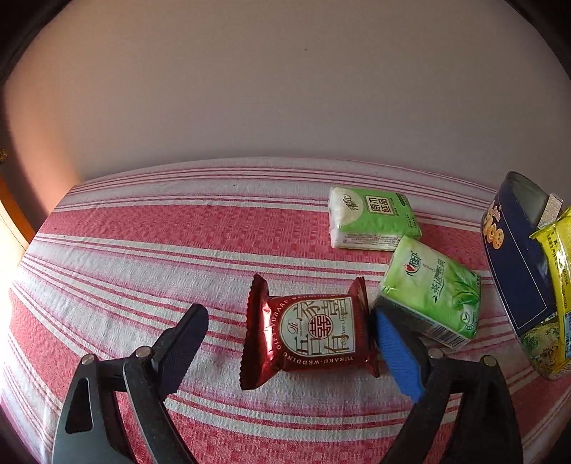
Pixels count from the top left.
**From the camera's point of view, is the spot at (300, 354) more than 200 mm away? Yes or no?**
No

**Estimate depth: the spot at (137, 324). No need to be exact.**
Roughly 118 mm

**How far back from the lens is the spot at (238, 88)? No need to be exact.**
Roughly 186 mm

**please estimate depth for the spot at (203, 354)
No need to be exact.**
Roughly 113 mm

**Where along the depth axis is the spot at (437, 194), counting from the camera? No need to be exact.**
Roughly 210 mm

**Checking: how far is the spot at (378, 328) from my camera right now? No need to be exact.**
Roughly 99 mm

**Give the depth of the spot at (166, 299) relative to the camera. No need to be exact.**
Roughly 131 mm

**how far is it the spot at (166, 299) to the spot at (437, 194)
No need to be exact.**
Roughly 289 mm

